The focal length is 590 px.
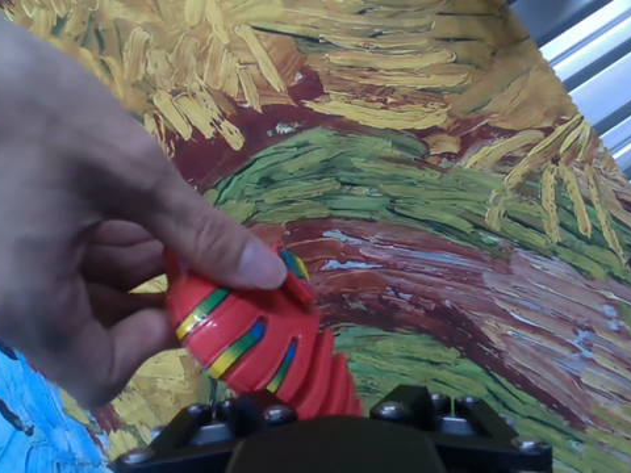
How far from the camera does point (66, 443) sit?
406 mm

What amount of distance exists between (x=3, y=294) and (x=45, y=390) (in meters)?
0.278

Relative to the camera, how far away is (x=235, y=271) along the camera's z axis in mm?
189

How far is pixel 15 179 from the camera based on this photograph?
15.9 cm

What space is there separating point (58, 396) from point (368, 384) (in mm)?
209

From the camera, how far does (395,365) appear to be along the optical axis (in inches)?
16.27

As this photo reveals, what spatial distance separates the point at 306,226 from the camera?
16.46 inches

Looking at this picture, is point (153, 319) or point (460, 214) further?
point (460, 214)

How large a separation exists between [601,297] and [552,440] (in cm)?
10.5

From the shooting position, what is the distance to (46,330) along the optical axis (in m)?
0.174

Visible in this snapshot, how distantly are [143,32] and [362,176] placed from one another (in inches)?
7.30

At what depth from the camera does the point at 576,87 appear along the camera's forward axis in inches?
16.59

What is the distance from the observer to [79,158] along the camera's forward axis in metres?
0.164

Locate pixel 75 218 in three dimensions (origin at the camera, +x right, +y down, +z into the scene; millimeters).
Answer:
(-67, -5, 170)

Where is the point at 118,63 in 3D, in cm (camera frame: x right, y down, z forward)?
(-13.8, -12.2, 42.6)

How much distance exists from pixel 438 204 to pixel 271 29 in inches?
6.80

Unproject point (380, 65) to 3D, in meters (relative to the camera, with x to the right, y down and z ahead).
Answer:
(0.047, -0.123, 0.422)

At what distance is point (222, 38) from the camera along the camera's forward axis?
16.79 inches

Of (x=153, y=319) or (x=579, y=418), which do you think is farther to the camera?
(x=579, y=418)

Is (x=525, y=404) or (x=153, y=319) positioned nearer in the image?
(x=153, y=319)

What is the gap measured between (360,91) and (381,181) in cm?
6.7
